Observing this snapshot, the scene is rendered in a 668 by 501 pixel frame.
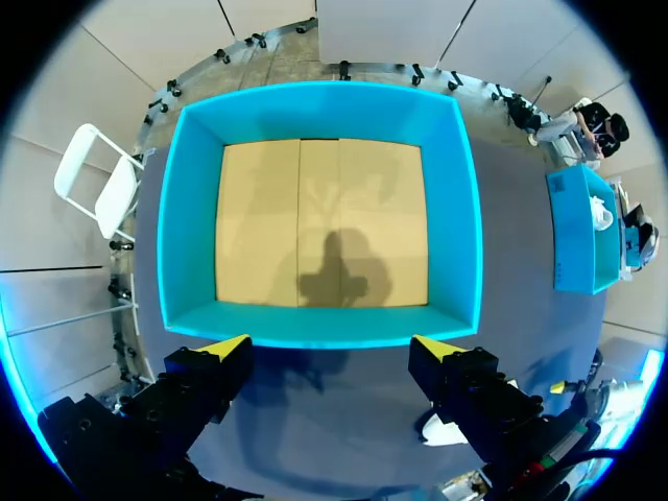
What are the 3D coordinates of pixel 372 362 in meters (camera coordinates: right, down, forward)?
(0.068, 0.183, 0.344)

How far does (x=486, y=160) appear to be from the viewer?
1.134 feet

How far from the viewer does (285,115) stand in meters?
0.265

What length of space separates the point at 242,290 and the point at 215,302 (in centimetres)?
5.3

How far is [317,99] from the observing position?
23.3 cm

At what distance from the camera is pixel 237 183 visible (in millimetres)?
336

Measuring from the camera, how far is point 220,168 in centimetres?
33.4

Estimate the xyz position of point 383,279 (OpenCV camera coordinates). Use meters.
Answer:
(0.080, 0.037, 0.340)

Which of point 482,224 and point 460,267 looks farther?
point 482,224

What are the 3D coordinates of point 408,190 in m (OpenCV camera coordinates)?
(0.126, -0.108, 0.339)

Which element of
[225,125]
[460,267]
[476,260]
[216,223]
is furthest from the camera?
[216,223]

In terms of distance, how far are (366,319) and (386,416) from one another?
0.836 ft

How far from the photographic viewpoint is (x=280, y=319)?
0.270 metres

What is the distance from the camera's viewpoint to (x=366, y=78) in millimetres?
1122

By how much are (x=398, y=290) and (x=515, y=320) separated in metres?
0.309

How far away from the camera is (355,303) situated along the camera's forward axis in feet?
1.113

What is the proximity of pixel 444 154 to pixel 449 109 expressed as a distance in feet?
0.227

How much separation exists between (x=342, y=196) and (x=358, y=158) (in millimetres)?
73

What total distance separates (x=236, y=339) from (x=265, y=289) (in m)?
0.253

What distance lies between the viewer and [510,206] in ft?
1.135

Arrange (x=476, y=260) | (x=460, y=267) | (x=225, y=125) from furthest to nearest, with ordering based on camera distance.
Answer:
(x=225, y=125), (x=460, y=267), (x=476, y=260)

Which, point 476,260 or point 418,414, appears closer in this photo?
point 476,260

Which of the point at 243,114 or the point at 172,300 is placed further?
the point at 243,114
